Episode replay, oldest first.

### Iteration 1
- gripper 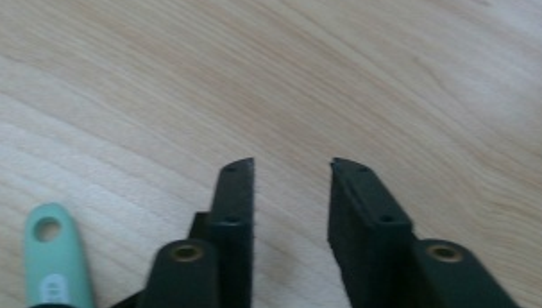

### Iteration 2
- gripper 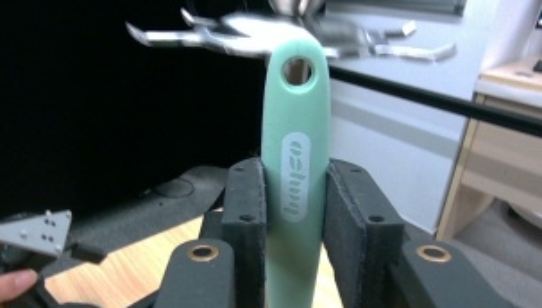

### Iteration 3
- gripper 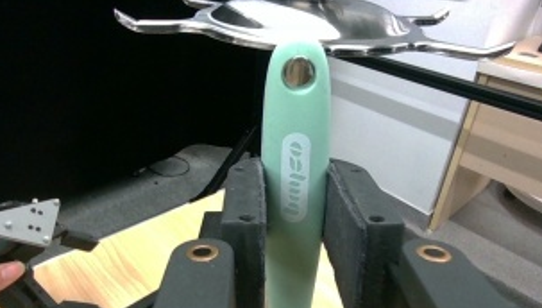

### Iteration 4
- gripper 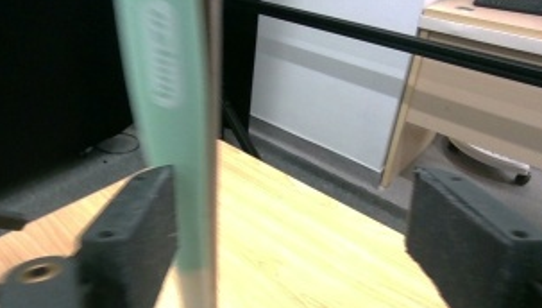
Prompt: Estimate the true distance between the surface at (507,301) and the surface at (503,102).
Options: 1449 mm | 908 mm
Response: 1449 mm

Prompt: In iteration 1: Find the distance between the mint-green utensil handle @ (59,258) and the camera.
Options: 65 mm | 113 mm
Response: 113 mm

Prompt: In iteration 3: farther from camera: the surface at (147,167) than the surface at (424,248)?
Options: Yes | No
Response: Yes

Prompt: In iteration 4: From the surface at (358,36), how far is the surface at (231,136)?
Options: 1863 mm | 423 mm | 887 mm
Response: 887 mm

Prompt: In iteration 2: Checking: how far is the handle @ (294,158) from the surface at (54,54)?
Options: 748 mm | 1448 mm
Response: 1448 mm

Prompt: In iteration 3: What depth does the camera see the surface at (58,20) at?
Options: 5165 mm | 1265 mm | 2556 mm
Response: 1265 mm

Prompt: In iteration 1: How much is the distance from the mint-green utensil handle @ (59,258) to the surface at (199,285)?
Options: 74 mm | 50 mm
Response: 74 mm

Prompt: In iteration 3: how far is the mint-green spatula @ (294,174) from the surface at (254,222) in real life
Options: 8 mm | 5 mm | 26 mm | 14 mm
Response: 26 mm

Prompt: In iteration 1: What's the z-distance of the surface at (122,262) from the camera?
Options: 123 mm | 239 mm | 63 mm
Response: 123 mm

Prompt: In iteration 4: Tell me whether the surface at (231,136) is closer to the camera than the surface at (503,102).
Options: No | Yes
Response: No

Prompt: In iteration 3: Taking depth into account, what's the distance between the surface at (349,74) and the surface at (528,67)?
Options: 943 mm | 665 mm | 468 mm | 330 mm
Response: 665 mm

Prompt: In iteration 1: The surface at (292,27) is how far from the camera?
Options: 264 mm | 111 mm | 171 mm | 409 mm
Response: 171 mm

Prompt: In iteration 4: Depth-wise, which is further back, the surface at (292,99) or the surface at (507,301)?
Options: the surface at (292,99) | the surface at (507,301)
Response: the surface at (292,99)

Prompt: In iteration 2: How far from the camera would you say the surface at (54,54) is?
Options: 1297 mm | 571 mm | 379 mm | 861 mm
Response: 1297 mm

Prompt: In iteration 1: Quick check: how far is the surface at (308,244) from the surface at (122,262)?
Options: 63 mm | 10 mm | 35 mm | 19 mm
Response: 63 mm

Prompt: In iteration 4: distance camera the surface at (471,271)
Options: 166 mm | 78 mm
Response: 78 mm

